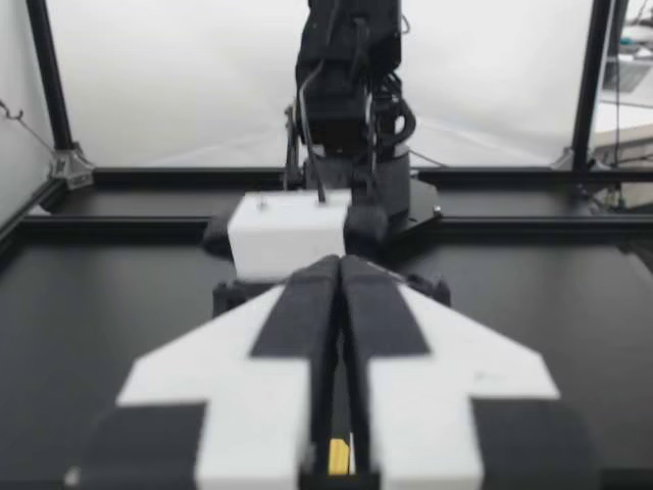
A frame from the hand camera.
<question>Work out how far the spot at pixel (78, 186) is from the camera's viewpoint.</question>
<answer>911 millimetres</answer>
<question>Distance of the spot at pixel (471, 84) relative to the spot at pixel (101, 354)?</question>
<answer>626 millimetres</answer>
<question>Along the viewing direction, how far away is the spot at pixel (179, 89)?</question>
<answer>951 millimetres</answer>
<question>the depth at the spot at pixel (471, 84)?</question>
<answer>933 millimetres</answer>
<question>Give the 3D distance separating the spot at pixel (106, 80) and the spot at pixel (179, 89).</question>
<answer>100 millimetres</answer>
